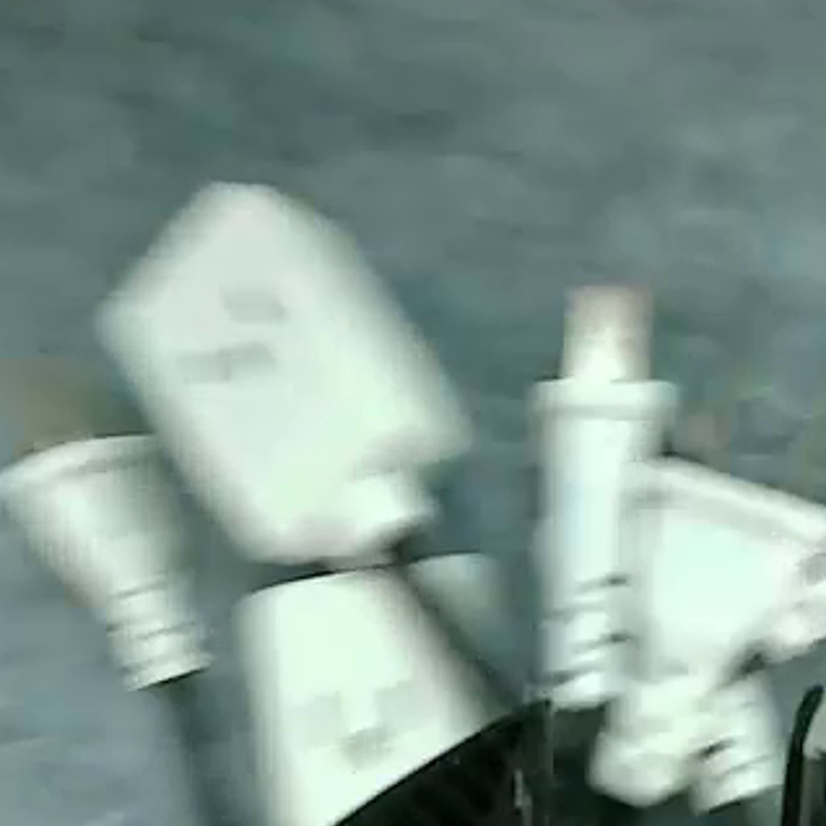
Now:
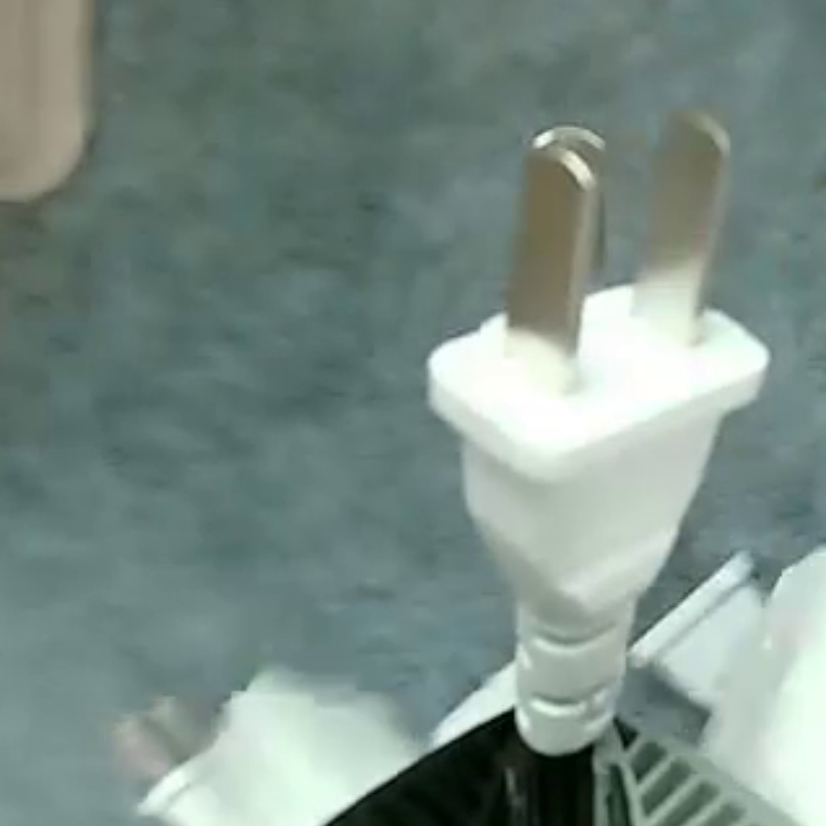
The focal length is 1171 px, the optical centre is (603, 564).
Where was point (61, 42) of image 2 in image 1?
out of view
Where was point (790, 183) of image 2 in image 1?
out of view
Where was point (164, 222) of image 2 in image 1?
out of view
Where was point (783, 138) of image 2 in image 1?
out of view
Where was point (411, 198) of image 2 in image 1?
out of view
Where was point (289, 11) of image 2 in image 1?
out of view
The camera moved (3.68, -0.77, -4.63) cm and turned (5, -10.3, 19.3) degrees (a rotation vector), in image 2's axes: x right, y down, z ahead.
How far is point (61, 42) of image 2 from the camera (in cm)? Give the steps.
Same point in image 1: out of view, so can't triangulate
Depth: about 21.5 cm
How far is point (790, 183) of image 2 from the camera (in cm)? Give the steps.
Same point in image 1: out of view, so can't triangulate
Depth: about 17.7 cm
